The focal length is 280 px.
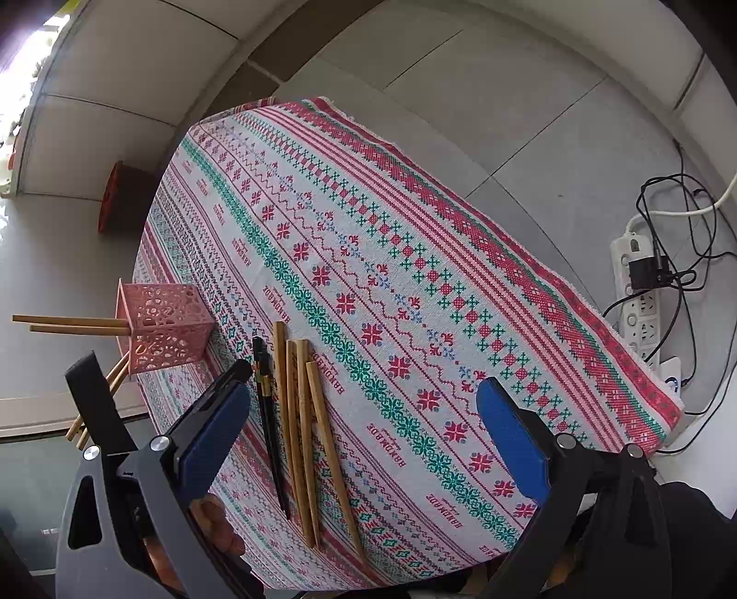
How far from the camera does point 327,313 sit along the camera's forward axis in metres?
0.210

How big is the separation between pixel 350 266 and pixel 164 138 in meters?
1.128

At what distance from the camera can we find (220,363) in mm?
282

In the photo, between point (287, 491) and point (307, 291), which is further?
point (287, 491)

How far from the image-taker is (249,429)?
26.4cm

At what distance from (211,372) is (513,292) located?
0.317 m

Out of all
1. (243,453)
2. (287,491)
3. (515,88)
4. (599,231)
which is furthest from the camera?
(515,88)

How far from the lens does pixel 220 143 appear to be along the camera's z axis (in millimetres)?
294

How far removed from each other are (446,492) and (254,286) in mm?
236

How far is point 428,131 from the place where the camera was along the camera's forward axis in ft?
1.399

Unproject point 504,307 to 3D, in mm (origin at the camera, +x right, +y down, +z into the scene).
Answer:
(80, 1, 149)

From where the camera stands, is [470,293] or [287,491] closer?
[470,293]

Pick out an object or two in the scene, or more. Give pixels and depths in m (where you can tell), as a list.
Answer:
- red stool (122,198)
- bamboo chopsticks (304,415): 0.217 m

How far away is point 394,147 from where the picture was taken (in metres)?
0.215

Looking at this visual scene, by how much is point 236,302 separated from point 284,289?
7.0cm

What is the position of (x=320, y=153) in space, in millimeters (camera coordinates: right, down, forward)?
(-36, -126, 211)

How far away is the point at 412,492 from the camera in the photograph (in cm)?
17.7

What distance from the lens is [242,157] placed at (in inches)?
10.47
